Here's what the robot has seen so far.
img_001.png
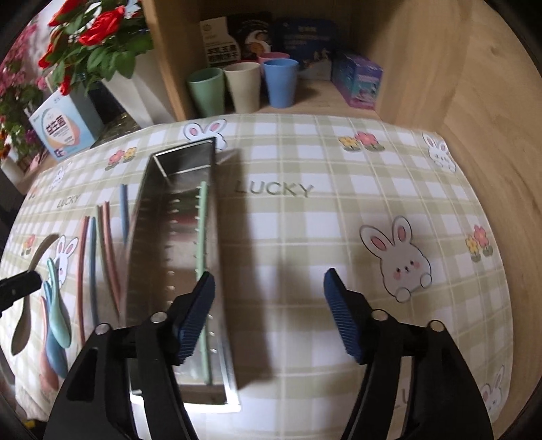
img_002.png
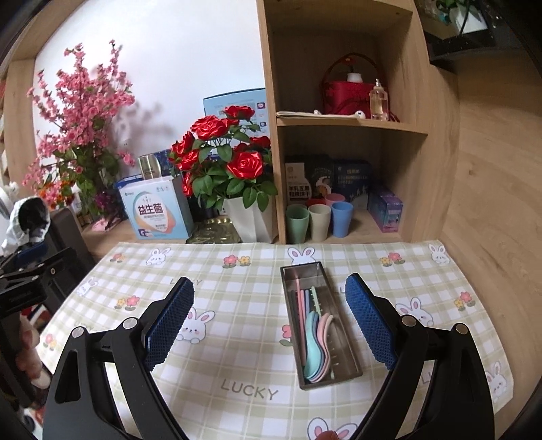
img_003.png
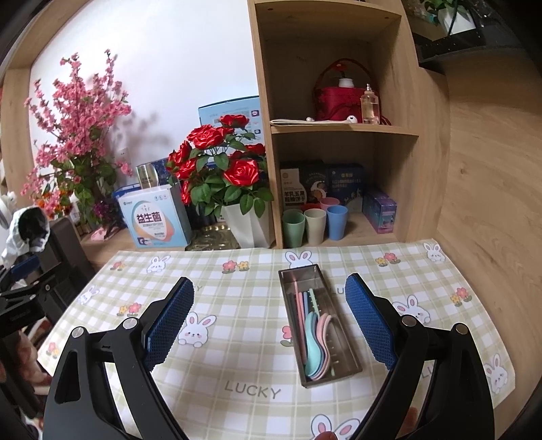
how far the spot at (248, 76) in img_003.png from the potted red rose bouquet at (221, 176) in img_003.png Around 51.4 cm.
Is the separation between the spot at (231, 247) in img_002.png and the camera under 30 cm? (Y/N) N
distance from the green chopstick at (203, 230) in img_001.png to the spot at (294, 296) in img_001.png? I'd say 11.4 cm.
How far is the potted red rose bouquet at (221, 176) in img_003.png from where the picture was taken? 50.2 cm from the camera.
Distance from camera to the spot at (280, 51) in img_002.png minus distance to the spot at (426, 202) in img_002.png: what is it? Approximately 10.9 cm.
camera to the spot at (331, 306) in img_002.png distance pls 38.0 cm from the camera.
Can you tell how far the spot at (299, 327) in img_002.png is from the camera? Approximately 35.8 cm.
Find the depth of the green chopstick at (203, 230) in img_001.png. Estimated at 21.3 cm.
